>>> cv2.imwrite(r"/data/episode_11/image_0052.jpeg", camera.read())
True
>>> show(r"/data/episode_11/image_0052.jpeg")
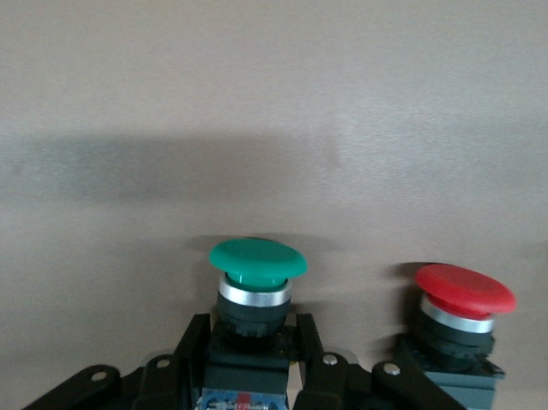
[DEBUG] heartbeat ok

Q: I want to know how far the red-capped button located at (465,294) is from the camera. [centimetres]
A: 13.3 cm.
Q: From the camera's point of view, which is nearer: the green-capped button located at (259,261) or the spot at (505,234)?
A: The green-capped button located at (259,261).
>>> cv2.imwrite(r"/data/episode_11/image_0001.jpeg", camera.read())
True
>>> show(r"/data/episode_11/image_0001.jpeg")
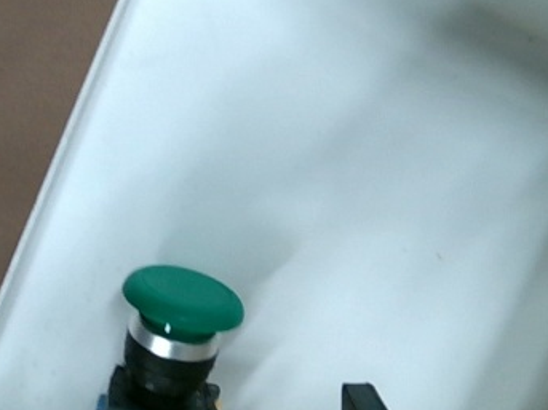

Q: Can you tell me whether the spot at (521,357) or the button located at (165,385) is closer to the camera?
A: The button located at (165,385).
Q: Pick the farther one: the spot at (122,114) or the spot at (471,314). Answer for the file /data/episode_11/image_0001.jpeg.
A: The spot at (471,314).
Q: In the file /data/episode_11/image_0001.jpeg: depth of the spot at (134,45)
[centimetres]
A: 20.5 cm.
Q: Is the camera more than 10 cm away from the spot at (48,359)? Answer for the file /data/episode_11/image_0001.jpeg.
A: Yes.
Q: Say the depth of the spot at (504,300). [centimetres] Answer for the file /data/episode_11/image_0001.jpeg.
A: 24.4 cm.
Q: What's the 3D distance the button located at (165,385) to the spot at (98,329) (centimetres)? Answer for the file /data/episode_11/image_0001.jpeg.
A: 4.0 cm.
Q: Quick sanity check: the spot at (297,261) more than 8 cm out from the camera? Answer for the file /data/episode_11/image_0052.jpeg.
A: Yes.
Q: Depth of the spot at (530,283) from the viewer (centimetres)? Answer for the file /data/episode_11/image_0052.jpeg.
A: 16.7 cm.
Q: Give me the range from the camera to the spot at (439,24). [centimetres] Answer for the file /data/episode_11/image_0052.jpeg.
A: 14.9 cm.
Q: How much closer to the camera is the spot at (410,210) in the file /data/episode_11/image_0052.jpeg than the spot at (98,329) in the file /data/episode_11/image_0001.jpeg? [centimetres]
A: 6.5 cm.
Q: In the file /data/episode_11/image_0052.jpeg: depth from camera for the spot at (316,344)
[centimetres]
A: 13.0 cm.
